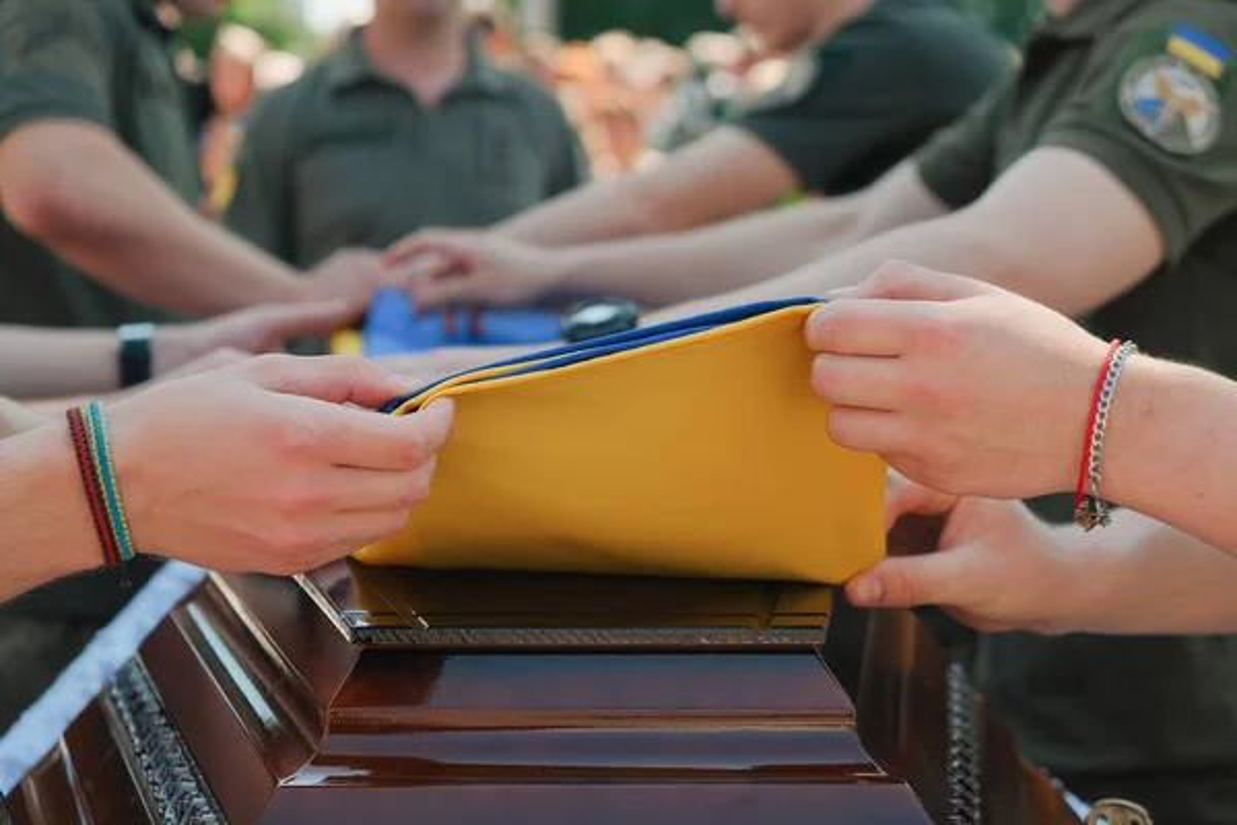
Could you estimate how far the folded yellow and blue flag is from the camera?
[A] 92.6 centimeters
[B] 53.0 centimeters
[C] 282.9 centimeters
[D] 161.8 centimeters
A
